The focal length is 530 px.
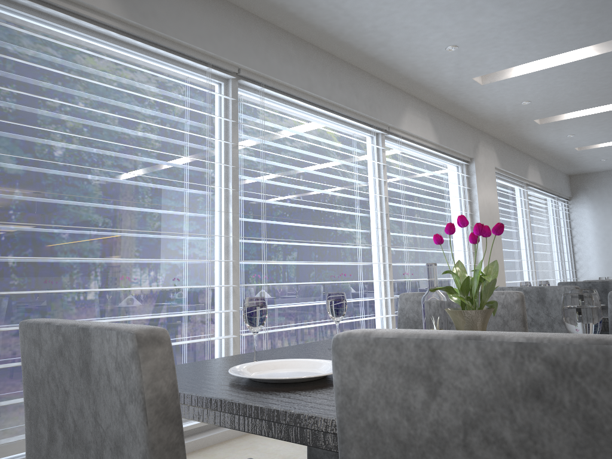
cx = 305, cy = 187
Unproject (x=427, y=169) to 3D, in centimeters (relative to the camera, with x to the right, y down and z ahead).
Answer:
(124, -19, 538)

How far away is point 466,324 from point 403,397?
54 centimetres

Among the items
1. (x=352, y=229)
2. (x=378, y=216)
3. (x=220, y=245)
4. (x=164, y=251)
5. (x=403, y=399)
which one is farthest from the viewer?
(x=378, y=216)

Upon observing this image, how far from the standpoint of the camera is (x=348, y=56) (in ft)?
13.3

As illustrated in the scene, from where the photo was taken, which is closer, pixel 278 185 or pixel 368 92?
pixel 278 185

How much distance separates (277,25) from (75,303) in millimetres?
2152

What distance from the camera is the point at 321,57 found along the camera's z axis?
390cm

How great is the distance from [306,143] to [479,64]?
1.60 m

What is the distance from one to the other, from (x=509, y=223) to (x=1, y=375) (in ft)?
20.7

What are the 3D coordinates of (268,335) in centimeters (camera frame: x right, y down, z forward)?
(-24, 93, 333)

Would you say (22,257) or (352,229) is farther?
(352,229)

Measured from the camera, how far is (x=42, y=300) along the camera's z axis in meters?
2.30

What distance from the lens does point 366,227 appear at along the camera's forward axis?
14.3 feet

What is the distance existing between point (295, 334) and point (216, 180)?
118cm

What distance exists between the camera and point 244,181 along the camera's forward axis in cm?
335

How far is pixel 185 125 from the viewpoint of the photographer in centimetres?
305

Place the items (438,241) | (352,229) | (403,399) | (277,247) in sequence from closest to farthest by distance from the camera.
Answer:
(403,399) → (438,241) → (277,247) → (352,229)

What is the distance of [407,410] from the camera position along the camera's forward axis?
42 cm

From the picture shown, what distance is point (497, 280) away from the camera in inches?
236

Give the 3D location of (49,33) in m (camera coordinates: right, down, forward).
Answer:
(-1.21, -0.73, 2.49)

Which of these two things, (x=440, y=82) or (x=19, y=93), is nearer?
(x=19, y=93)

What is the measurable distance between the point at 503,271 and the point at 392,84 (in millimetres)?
2856

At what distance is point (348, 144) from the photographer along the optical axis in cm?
432
